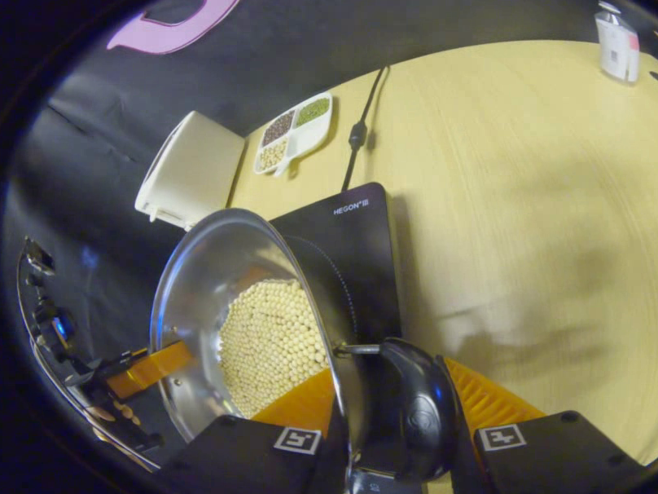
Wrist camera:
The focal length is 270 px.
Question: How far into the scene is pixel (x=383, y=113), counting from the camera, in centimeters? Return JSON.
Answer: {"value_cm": 31.2}

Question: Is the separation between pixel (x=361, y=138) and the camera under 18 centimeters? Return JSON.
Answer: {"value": false}

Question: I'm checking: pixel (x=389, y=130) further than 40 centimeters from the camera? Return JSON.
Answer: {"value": false}

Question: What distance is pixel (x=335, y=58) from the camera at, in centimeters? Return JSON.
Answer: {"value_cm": 34.6}

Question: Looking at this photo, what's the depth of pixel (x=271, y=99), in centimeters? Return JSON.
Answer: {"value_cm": 43.0}

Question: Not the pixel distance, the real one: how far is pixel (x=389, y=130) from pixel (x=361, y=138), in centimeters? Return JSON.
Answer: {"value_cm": 4.8}

